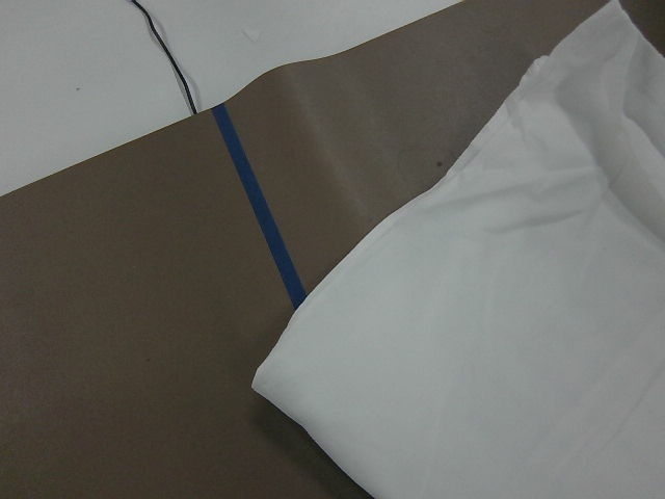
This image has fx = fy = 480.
estimated depth of the surface at (483, 416): 0.269 meters
the surface at (238, 174) depth value: 0.338 meters
the surface at (515, 246) range from camera: 0.300 meters
nearer to lens (the surface at (18, 169) / the surface at (46, 231)): the surface at (46, 231)
measured depth of the surface at (471, 385): 0.276 meters
measured distance the surface at (515, 246) to the surface at (471, 385): 0.090 meters
the surface at (75, 253) depth from viewpoint: 0.330 meters
